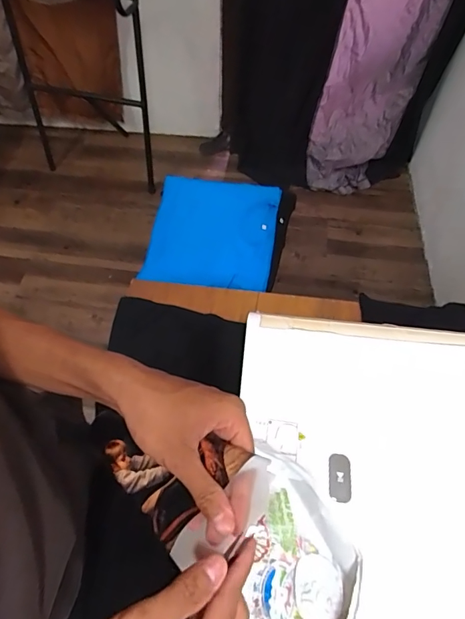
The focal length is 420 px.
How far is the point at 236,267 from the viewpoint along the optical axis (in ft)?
3.85

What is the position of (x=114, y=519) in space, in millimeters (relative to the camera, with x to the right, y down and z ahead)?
(-202, 344, 732)

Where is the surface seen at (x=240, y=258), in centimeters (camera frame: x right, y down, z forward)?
(1.6, -15.2, 116.6)

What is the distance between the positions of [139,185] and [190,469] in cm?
177.6

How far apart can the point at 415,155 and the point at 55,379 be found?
219.5cm

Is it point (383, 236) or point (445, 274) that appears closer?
point (383, 236)

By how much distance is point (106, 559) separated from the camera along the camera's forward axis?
2.323 ft

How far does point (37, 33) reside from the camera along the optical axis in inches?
60.37

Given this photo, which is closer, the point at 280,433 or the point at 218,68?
the point at 280,433

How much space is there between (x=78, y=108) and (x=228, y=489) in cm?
200.4

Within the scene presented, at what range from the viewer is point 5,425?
0.30m

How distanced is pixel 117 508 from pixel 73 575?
1.088 ft

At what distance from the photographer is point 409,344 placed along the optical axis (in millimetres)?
592

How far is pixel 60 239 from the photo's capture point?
1824 millimetres

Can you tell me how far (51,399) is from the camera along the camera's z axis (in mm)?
457

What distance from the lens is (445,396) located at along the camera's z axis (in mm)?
567

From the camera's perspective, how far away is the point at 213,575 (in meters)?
0.30

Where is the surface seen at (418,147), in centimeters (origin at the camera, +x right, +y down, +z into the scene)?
(89.4, -80.2, 205.9)

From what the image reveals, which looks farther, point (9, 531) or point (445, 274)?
point (445, 274)

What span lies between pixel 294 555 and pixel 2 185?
2.08 metres

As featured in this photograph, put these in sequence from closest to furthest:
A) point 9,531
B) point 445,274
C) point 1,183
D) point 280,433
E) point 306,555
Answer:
point 9,531 < point 306,555 < point 280,433 < point 1,183 < point 445,274

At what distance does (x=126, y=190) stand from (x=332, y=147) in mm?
980

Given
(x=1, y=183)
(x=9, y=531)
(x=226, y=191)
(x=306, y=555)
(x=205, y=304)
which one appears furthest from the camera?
(x=1, y=183)
